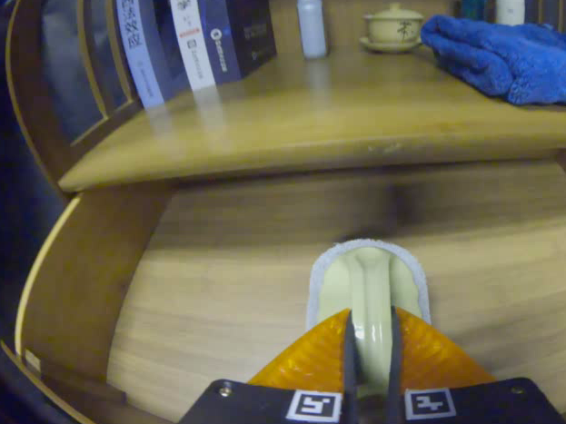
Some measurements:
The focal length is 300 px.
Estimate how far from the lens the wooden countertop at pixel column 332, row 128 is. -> About 165 mm
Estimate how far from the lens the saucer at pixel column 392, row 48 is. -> About 292 mm
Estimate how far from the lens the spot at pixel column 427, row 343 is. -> About 98 mm
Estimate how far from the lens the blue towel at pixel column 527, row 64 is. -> About 120 mm
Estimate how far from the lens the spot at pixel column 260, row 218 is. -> About 308 mm
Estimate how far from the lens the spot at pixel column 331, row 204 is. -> About 297 mm
